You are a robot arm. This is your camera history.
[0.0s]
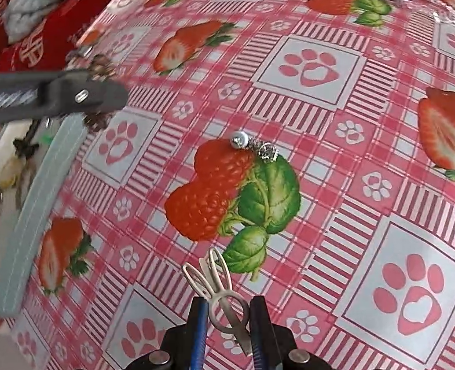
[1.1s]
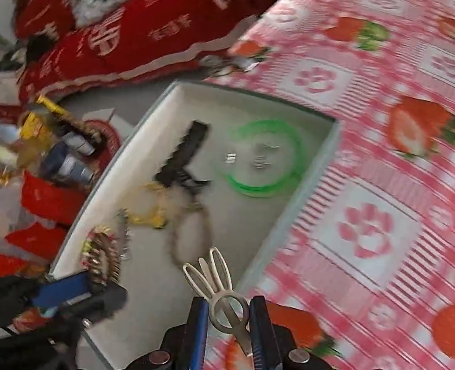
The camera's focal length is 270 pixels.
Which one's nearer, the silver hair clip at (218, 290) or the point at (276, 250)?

the silver hair clip at (218, 290)

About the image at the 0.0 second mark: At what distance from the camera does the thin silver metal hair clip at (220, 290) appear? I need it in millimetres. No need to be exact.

around 120 millimeters

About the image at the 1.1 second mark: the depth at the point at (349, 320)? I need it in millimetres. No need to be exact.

around 166 millimeters

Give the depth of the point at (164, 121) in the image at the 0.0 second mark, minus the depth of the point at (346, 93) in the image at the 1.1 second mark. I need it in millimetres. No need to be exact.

-35 millimeters

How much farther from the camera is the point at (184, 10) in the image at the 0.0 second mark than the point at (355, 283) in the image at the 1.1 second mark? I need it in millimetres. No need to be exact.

113 millimeters

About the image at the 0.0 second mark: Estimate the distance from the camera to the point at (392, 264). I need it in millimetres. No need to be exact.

around 128 millimeters

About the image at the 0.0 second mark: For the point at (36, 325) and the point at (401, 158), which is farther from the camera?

the point at (36, 325)

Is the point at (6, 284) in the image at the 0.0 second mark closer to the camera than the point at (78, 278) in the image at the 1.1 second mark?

no

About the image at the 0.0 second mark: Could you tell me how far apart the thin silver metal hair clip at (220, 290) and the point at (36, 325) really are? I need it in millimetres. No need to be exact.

around 230 millimeters

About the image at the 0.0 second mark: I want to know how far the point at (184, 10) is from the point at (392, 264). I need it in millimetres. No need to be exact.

around 343 millimeters

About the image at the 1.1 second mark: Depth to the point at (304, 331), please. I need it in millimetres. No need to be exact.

around 176 millimeters

